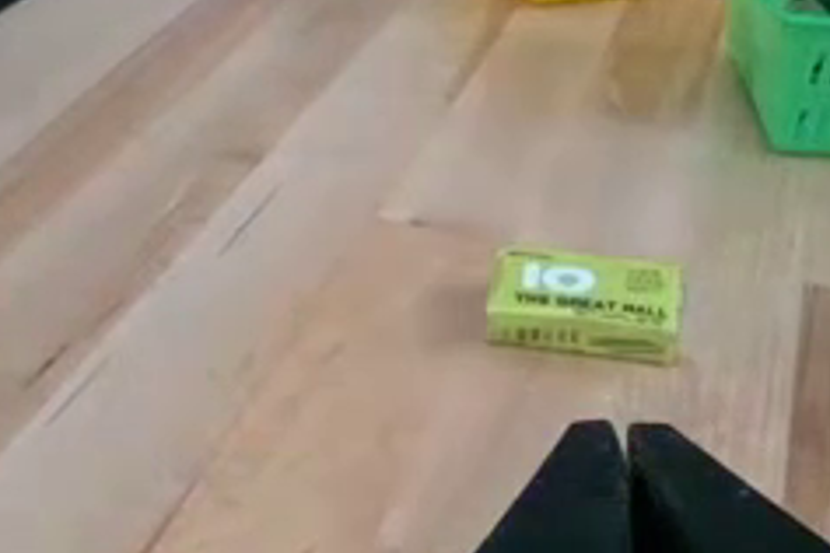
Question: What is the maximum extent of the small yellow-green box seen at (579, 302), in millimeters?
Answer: 52 mm.

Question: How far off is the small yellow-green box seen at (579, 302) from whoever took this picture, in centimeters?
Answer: 31.0 cm.

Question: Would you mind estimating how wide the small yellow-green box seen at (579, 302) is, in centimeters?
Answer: 2.7 cm.

